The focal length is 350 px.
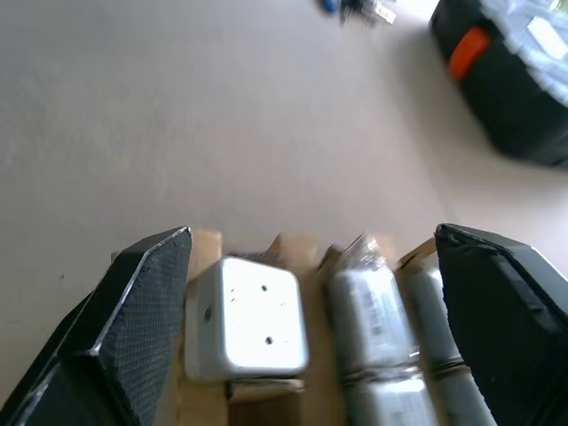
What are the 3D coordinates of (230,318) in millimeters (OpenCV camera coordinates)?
(-17, 36, 119)

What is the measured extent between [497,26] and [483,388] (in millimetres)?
305

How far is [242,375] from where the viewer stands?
4.56 inches

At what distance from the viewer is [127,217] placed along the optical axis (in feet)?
0.621

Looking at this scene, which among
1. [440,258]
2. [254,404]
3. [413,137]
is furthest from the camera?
[413,137]

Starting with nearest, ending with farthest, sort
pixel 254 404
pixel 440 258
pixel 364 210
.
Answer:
1. pixel 440 258
2. pixel 254 404
3. pixel 364 210

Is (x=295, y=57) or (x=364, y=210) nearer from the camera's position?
(x=364, y=210)

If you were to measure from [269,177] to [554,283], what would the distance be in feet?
0.588

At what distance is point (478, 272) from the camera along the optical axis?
76 millimetres

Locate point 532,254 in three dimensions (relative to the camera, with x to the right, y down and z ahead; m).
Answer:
(0.051, 0.008, 0.070)

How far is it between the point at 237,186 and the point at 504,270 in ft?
0.551

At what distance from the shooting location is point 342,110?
283 millimetres

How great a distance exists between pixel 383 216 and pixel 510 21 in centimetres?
20.2

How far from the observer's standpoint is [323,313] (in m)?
0.151

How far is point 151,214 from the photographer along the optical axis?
194 millimetres

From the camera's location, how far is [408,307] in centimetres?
15.8

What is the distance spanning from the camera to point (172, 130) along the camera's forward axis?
0.231 meters

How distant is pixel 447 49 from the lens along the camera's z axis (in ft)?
1.084

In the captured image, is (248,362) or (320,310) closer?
(248,362)

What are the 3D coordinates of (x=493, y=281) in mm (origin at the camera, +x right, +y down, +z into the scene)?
(44, 14, 71)

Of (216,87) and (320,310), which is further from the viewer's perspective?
(216,87)

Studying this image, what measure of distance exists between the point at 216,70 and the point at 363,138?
12.6 centimetres
